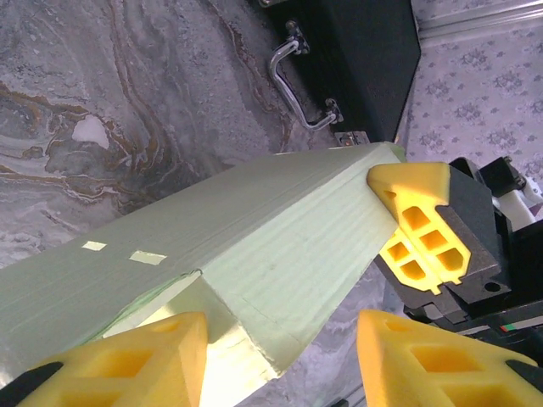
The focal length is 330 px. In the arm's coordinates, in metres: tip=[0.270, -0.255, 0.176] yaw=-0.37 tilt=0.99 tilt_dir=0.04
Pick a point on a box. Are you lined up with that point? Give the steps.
Box: at (255, 238)
Spot straight below the gripper: (265, 324)
Gap right in the image ≈ 0.012 m (measured in the arm's xy plane; from this camera angle, the point appears left of the landing spot)
Gap up in the image ≈ 0.021 m
Image right, in the arm's axes = (cos(yaw), sin(yaw)) = (cos(-0.37), sin(-0.37)) = (0.932, -0.362)
Image up, in the arm's axes = (-sin(yaw), cos(yaw)) = (0.362, 0.932)
Move = gap right · image right + gap up · image up = 0.012 · (0.932, -0.362) + 0.021 · (0.362, 0.932) = (0.019, 0.015) m
Target = tip + move = (0.270, -0.255) + (0.019, 0.015) = (0.289, -0.240) m
Length of the move = √(0.019² + 0.015²) = 0.024 m
Lined up (within 0.02 m)? 0.024 ≥ 0.02, so no
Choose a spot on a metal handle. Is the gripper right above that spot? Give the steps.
Metal handle: at (289, 96)
Spot straight below the gripper: (265, 324)
Gap right in the image ≈ 0.216 m
Gap up in the image ≈ 0.118 m
Image right, in the arm's axes = (cos(yaw), sin(yaw)) = (cos(-0.37), sin(-0.37)) = (0.932, -0.362)
Image up, in the arm's axes = (-sin(yaw), cos(yaw)) = (0.362, 0.932)
Move = gap right · image right + gap up · image up = 0.216 · (0.932, -0.362) + 0.118 · (0.362, 0.932) = (0.244, 0.032) m
Target = tip + move = (0.270, -0.255) + (0.244, 0.032) = (0.514, -0.223) m
Length of the move = √(0.244² + 0.032²) = 0.246 m
Lined up (within 0.02 m)? 0.246 ≥ 0.02, so no
